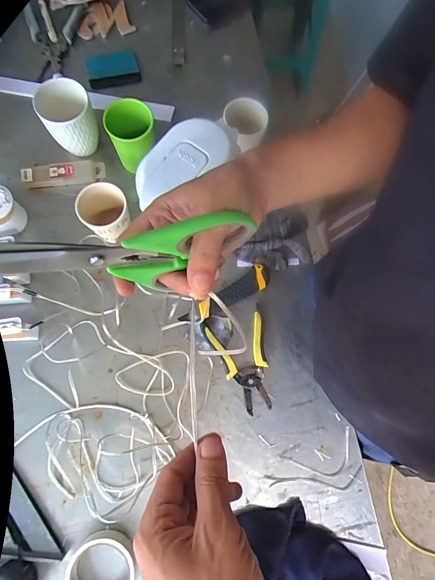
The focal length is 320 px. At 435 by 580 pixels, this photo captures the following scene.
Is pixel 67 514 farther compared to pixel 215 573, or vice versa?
pixel 67 514

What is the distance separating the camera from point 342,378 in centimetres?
37.4

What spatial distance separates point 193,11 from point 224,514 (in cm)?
86.4

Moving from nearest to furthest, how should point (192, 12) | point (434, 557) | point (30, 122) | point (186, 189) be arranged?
point (186, 189) → point (30, 122) → point (192, 12) → point (434, 557)

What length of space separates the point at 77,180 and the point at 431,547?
1691 millimetres

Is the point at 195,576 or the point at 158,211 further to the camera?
the point at 158,211

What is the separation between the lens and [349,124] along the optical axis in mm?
306

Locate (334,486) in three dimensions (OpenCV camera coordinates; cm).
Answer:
(18.1, 30.4, 49.2)

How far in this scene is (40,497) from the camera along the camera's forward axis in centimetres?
46.5

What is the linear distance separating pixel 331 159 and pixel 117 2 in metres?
0.618

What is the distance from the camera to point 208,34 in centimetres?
67.4

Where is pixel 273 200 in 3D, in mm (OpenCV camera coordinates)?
(51, -82, 292)

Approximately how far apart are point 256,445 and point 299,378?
0.124 meters

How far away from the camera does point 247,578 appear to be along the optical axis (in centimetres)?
17.6

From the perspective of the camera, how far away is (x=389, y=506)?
46.08 inches

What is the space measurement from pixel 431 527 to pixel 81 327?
1.493 meters

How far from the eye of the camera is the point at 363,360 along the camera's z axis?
323 millimetres

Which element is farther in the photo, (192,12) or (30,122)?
(192,12)

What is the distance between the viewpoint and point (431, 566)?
46.52 inches

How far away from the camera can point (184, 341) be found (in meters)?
0.522

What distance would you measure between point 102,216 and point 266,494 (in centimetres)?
50.9

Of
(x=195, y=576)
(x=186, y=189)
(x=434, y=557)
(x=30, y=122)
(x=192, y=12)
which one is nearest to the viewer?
(x=195, y=576)

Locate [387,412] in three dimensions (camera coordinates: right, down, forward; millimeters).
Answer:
(172, 124, 322)
